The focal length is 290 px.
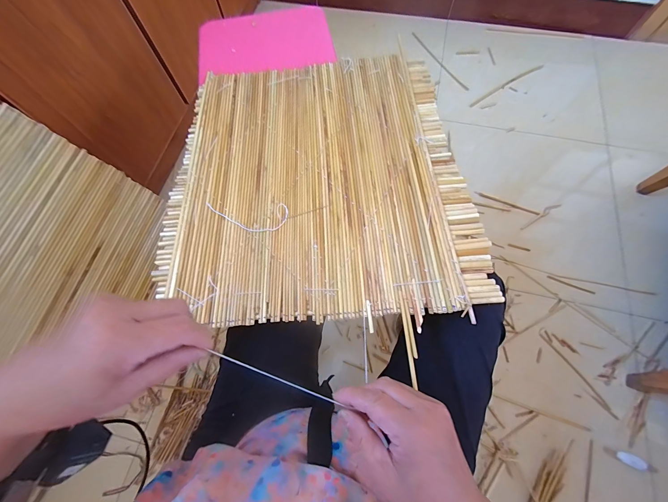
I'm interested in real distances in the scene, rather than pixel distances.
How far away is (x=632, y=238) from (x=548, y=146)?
372 mm

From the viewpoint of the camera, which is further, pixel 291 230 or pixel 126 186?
pixel 126 186

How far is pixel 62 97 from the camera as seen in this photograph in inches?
24.61

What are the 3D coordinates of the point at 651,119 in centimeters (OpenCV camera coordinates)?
(104.3, -43.3, 94.1)

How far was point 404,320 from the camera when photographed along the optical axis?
31.3cm

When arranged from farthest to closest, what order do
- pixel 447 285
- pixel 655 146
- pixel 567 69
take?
pixel 567 69 → pixel 655 146 → pixel 447 285

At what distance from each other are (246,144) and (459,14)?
128.2 centimetres

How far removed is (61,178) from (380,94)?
2.068 ft

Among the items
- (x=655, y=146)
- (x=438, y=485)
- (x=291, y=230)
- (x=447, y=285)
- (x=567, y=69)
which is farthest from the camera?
(x=567, y=69)

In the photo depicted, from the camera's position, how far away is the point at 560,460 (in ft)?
2.134

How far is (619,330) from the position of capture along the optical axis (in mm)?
761

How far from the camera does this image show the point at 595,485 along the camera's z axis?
0.646 metres

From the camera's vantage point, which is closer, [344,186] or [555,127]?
[344,186]

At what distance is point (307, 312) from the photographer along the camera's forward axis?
13.15 inches

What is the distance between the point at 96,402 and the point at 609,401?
102.2 cm

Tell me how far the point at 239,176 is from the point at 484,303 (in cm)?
36.4

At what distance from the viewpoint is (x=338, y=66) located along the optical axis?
1.619 ft

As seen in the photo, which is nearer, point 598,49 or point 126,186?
point 126,186

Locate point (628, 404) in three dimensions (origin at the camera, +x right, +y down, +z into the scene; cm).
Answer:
(72.4, 37.8, 70.4)

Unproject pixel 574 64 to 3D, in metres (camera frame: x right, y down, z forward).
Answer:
(0.936, -0.726, 1.116)

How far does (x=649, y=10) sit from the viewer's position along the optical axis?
105.4 cm

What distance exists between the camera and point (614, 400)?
708 millimetres

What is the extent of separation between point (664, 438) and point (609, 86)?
3.734 ft
